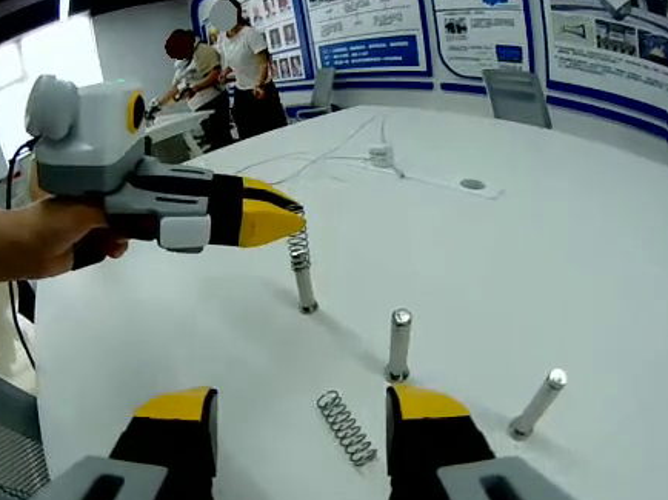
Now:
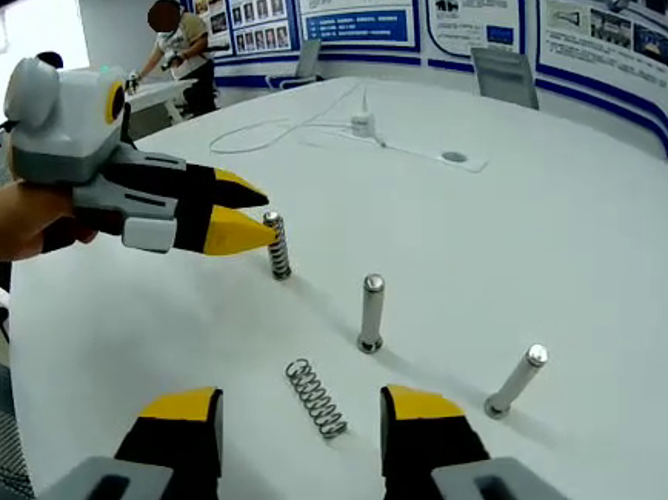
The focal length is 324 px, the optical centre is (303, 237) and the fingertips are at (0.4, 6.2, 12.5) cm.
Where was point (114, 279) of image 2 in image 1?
[139, 307]
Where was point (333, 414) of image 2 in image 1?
[363, 442]
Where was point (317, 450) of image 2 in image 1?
[347, 477]
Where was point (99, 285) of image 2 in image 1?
[124, 313]
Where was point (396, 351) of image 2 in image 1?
[422, 380]
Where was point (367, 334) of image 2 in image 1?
[394, 365]
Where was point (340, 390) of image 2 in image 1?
[369, 419]
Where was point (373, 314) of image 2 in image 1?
[400, 346]
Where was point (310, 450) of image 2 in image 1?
[339, 477]
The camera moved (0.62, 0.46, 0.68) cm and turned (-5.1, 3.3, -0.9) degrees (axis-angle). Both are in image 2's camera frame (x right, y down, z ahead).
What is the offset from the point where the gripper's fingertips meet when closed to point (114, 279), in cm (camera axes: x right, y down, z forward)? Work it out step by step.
Same point in image 1: (139, 307)
Lens distortion: too large to triangulate
Estimated depth ≈ 28.7 cm
Right of the camera ≈ -19.1 cm
Down from the camera ≈ 4.3 cm
Offset = (right, down, depth) - fingertips = (-19.1, 4.3, 28.7) - (0.4, 6.2, 12.5) = (-19.5, -1.9, 16.2) cm
Is that point where the fingertips would close? no
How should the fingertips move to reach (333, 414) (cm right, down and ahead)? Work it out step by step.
Same point in image 1: (363, 442)
Lens distortion: too large to triangulate
Estimated depth ≈ 16.5 cm
Right of the camera ≈ 1.7 cm
Down from the camera ≈ 10.1 cm
Offset = (right, down, depth) - fingertips = (1.7, 10.1, 16.5) - (0.4, 6.2, 12.5) = (1.3, 3.9, 4.0) cm
Is that point where the fingertips would close? no
